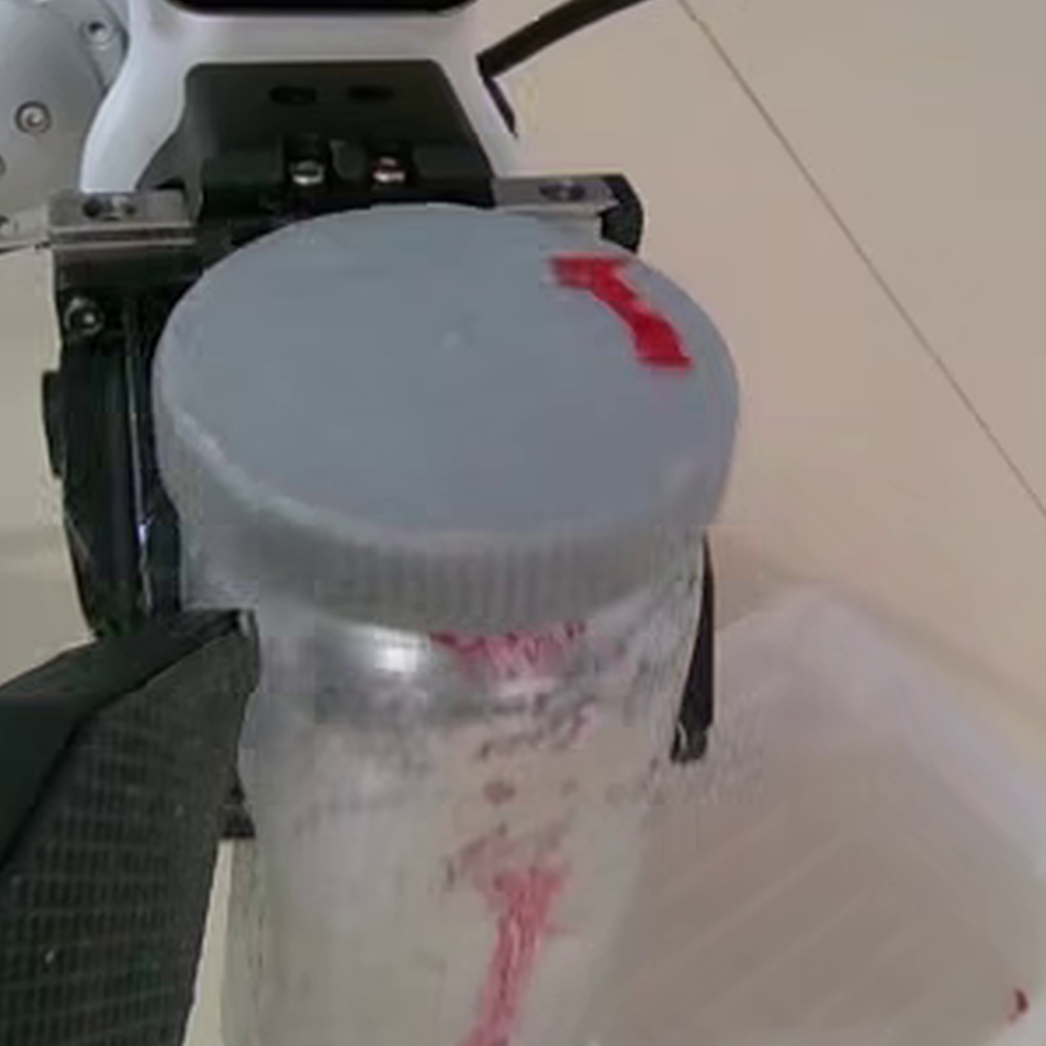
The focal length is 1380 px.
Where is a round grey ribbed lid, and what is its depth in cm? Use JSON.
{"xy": [435, 418], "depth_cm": 10.9}
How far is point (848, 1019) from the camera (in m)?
0.29
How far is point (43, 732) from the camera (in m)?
0.07
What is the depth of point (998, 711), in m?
0.36
